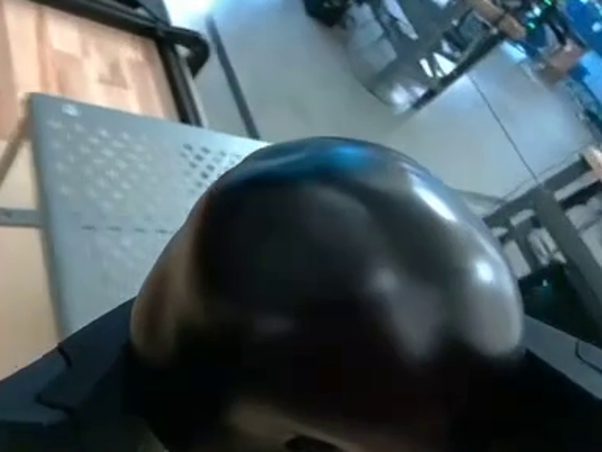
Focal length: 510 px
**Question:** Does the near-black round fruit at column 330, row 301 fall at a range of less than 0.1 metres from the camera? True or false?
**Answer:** true

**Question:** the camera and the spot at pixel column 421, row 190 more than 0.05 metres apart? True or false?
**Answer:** true

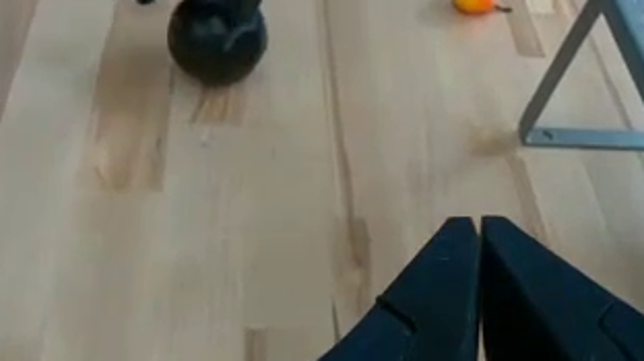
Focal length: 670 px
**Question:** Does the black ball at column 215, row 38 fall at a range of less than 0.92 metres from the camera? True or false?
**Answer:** true

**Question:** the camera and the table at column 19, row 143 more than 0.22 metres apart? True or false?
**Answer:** true

